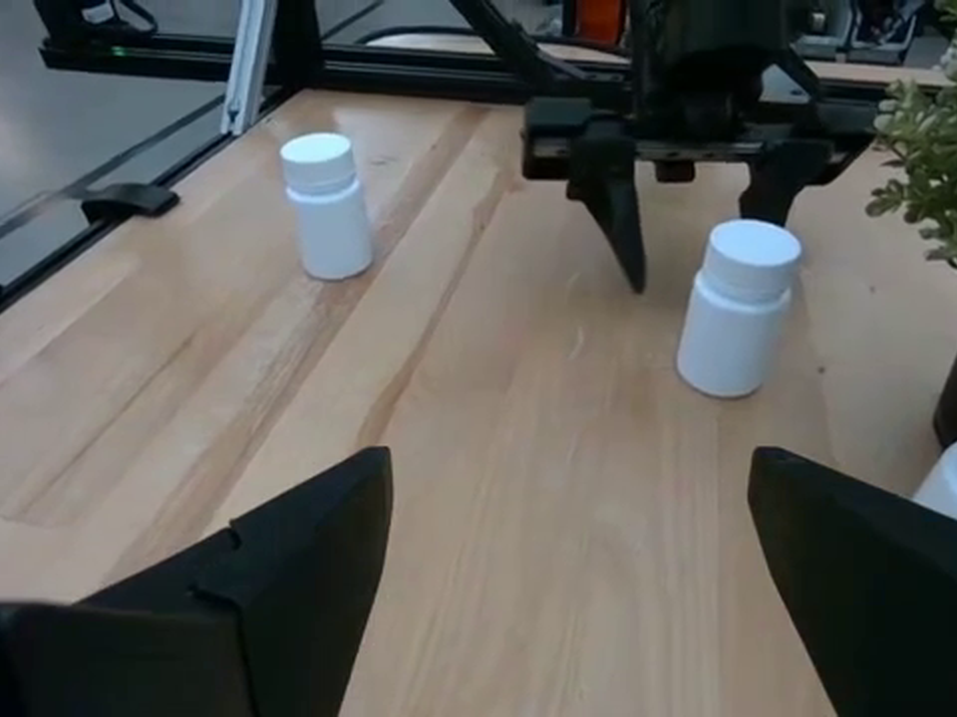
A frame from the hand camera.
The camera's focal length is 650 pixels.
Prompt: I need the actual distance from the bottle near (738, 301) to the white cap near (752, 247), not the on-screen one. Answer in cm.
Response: I'd say 2.2 centimetres.

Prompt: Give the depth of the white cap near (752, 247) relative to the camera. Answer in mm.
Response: The camera is 257 millimetres from the white cap near (752, 247).

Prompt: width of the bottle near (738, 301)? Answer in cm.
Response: The bottle near (738, 301): about 3.8 centimetres.

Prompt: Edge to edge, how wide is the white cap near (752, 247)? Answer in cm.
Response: Close to 3.4 centimetres.

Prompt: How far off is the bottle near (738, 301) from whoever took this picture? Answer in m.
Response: I'd say 0.261 metres.

